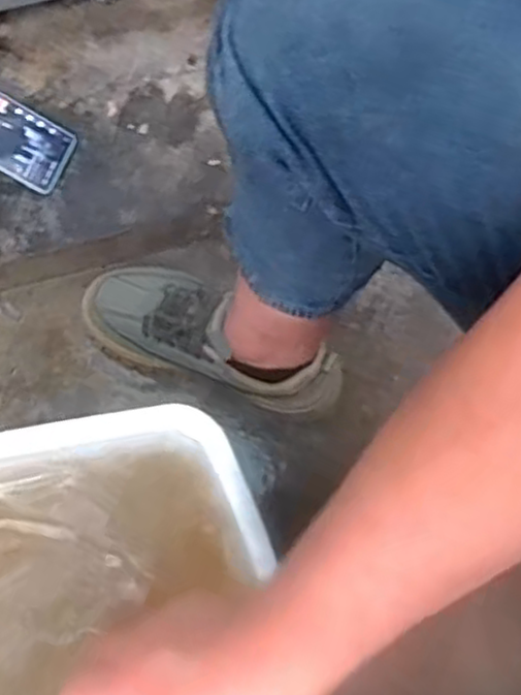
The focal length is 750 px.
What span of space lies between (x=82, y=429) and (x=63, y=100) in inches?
17.43

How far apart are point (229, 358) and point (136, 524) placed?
0.21m

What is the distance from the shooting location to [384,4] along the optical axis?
35.6cm

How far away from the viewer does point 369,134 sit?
0.39 meters

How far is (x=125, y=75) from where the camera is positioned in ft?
2.69

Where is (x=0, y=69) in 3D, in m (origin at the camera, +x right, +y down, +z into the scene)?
(-0.299, -0.320, 0.795)

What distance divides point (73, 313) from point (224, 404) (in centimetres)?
20.1

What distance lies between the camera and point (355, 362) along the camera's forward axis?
33.66 inches

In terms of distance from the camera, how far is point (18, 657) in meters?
0.56

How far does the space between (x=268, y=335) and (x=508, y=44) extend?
375 millimetres

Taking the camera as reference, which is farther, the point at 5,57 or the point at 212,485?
the point at 5,57

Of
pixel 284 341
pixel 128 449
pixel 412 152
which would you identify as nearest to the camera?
pixel 412 152

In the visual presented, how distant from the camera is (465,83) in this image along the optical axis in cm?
36.7

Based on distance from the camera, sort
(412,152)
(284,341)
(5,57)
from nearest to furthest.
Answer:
1. (412,152)
2. (284,341)
3. (5,57)

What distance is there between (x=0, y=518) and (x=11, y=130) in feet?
1.34

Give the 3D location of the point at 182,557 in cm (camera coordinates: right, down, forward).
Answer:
(-6.0, 15.0, 57.0)

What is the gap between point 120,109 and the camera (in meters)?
0.81

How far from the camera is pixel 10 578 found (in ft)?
1.86

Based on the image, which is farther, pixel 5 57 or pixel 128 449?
pixel 5 57

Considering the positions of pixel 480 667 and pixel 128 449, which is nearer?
pixel 128 449

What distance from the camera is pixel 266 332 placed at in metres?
0.69

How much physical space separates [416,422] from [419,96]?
159mm

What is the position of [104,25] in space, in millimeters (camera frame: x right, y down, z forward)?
(-185, -387, 837)
